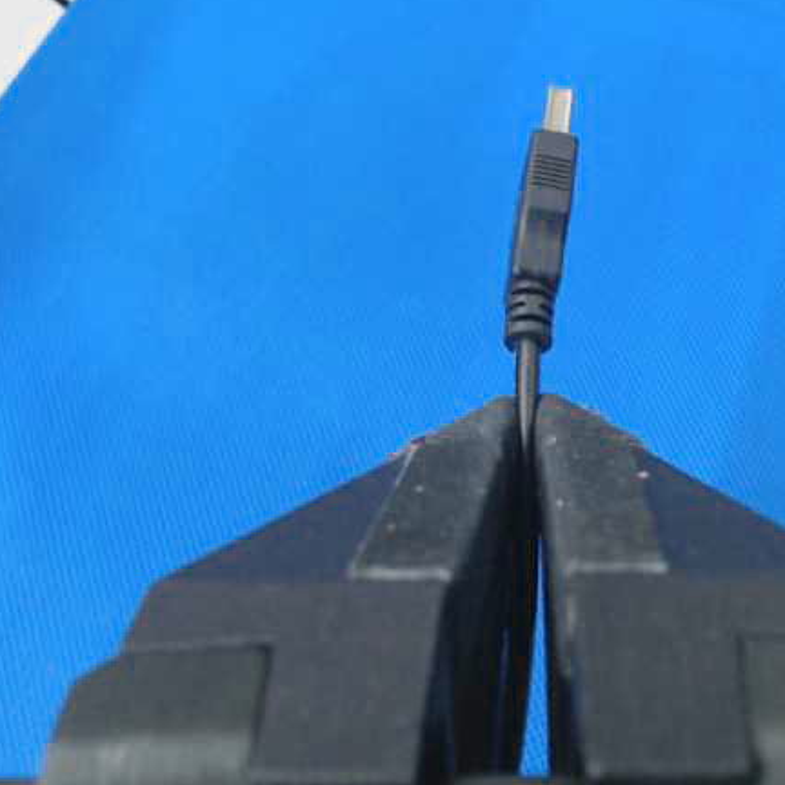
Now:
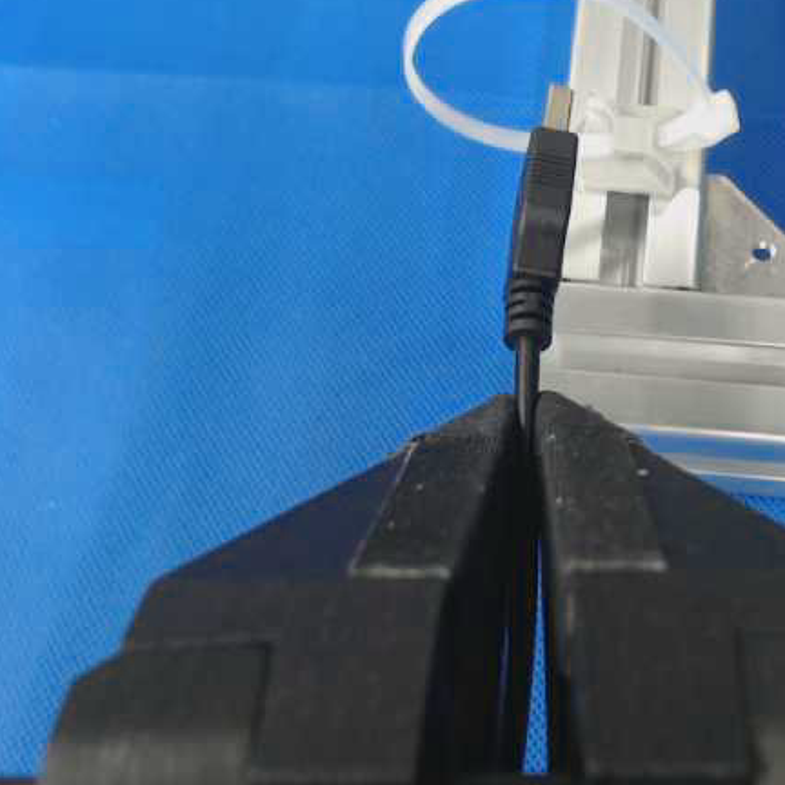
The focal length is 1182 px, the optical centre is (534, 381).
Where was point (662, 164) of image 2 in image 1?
out of view
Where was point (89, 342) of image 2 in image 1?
out of view
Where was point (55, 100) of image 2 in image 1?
out of view
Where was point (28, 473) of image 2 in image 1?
out of view
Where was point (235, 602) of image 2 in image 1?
on the gripper
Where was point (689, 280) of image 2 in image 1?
out of view
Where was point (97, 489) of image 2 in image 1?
out of view
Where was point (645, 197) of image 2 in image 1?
out of view
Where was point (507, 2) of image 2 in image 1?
out of view
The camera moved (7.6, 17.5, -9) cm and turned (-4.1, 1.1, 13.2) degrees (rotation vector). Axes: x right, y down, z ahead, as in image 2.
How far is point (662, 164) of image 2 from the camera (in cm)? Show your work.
Same point in image 1: out of view, so can't triangulate
Estimated depth ~ 22.6 cm
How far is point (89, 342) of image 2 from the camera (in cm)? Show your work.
Same point in image 1: out of view, so can't triangulate
Estimated depth ~ 25.3 cm
